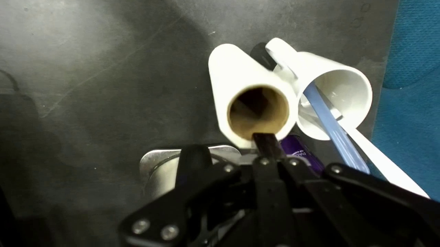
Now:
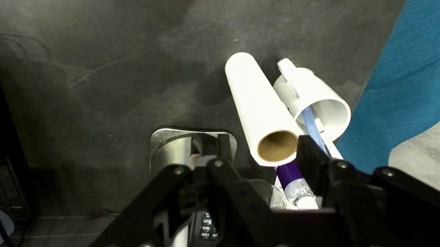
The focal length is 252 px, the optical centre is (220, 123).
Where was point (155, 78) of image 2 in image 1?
[132, 92]
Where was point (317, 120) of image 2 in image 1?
[330, 106]
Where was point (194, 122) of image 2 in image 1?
[187, 139]
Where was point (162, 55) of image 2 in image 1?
[133, 64]
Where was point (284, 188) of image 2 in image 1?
hidden
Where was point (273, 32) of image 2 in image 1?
[254, 15]
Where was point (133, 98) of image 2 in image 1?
[112, 121]
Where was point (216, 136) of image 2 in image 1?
[215, 151]
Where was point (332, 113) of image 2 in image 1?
[347, 94]
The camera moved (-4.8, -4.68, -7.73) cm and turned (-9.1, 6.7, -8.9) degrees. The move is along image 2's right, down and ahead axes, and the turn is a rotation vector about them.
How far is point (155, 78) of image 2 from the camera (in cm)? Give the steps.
Match in image 1: (132, 92)
Lens distortion: small
With the camera's turn undone = (132, 92) rotated by (9.1, -6.7, 8.9) degrees = (103, 31)
Shift in x = 103 − 155 = -52 px
Pixels from centre = 103 − 220 = -117 px
Depth = (focal length × move right − pixels from centre × move ahead) / shift = (252 × (-4.8) − (-117) × (-7.73)) / (-52) = (-1209.6 − 904.41) / (-52) = -2114.01 / (-52) = 40.7 cm
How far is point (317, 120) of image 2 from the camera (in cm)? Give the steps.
Match in image 1: (330, 106)
Lens distortion: small
With the camera's turn undone = (330, 106) rotated by (9.1, -6.7, 8.9) degrees = (302, 82)
Shift in y = 82 − 120 = -38 px
Pixels from centre = 82 − 123 = -41 px
Depth = (focal length × move down − pixels from centre × move ahead) / shift = (252 × (-4.68) − (-41) × (-7.73)) / (-38) = (-1179.36 − 316.93) / (-38) = -1496.29 / (-38) = 39.4 cm
